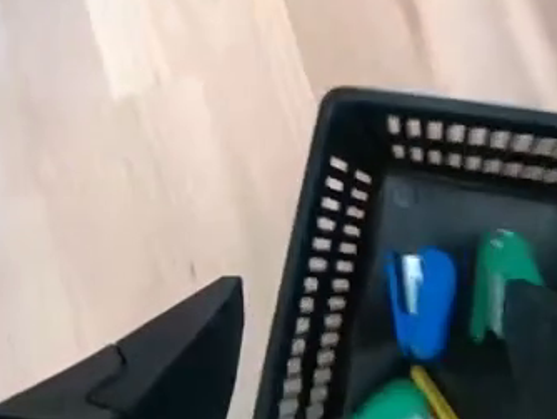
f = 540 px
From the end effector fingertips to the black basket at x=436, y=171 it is 11.1 centimeters.
